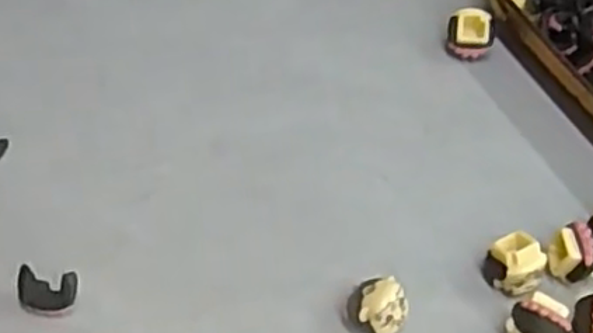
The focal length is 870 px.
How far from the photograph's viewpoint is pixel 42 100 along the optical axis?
11.60 inches

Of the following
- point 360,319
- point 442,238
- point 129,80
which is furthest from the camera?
point 129,80

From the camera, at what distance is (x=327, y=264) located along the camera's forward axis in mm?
254

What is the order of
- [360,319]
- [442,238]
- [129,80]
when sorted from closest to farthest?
[360,319]
[442,238]
[129,80]

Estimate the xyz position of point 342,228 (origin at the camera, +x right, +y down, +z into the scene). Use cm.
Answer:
(1.4, 1.9, 26.3)

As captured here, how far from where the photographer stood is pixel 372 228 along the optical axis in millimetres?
262

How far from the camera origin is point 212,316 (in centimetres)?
24.4

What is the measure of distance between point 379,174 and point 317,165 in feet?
0.07

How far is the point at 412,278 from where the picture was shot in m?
0.25

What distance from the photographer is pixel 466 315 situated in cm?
24.5

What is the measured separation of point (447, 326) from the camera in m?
0.24

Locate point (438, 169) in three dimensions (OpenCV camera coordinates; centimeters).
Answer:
(4.5, 0.1, 27.4)

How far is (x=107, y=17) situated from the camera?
0.32 m

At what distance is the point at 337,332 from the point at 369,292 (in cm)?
1.6

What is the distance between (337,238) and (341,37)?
3.31 inches

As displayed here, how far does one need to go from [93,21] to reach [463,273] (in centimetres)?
15.9

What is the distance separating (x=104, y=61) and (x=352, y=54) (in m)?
0.09

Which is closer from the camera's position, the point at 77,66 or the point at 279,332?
the point at 279,332

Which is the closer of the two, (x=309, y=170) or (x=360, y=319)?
(x=360, y=319)

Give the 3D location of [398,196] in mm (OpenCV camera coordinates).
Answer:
(32, 9, 269)

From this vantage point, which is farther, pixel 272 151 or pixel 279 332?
pixel 272 151

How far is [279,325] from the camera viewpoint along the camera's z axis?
0.24m

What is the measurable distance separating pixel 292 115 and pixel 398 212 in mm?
50
